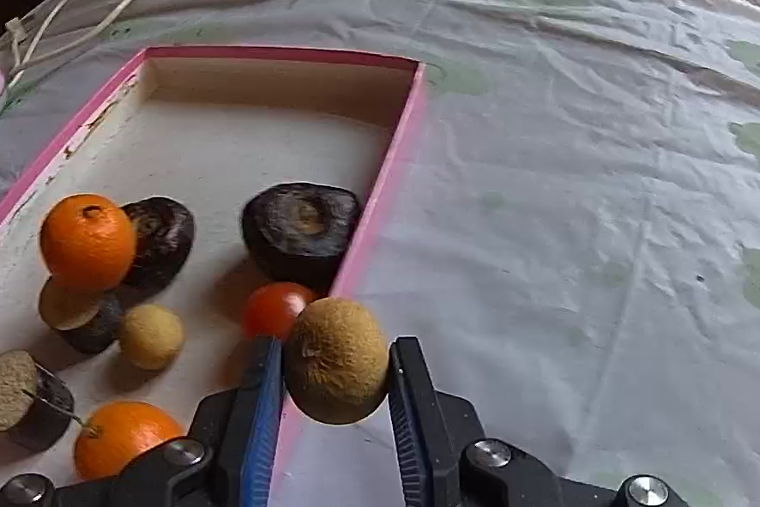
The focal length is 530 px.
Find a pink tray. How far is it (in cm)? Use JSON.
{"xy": [395, 151], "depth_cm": 22.1}
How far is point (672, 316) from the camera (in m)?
0.17
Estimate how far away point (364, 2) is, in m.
0.36
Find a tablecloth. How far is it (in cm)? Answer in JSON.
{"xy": [638, 232], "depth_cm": 20.2}
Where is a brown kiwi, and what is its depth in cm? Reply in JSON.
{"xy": [335, 359], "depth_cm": 10.7}
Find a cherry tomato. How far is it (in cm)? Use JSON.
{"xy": [278, 307], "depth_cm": 18.0}
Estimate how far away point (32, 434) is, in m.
0.17
